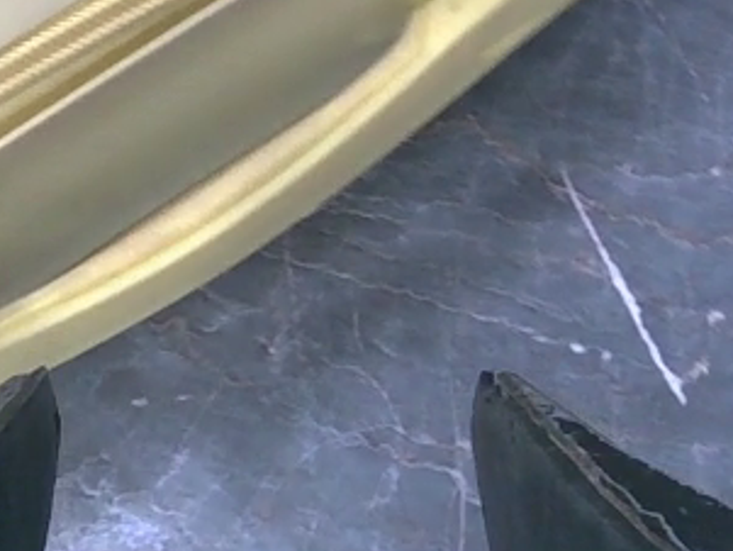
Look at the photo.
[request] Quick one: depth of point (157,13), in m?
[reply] 0.178 metres
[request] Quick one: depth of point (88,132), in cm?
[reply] 19.1 centimetres
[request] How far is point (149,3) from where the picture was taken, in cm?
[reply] 17.6 centimetres
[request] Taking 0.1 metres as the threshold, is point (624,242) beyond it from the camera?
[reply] yes
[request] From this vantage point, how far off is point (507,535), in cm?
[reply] 12.9 centimetres
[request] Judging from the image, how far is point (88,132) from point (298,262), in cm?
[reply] 10.3 centimetres
